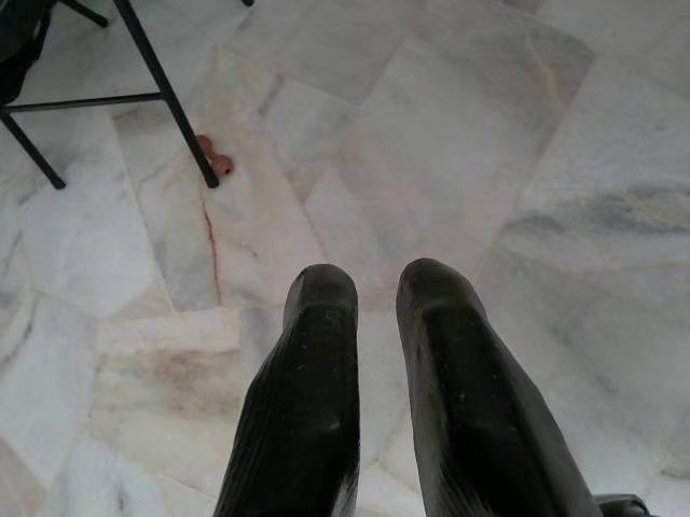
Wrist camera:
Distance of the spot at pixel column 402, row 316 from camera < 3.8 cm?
No.
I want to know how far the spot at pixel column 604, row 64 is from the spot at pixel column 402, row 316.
79.8 cm.
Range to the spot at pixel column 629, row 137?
65.3 cm.
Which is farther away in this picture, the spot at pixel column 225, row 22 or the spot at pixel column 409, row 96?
The spot at pixel column 225, row 22.
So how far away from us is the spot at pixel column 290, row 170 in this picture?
80.5 cm.
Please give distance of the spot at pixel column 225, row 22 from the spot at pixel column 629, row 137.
80.3 cm.
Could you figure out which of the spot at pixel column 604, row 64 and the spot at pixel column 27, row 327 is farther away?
The spot at pixel column 27, row 327.
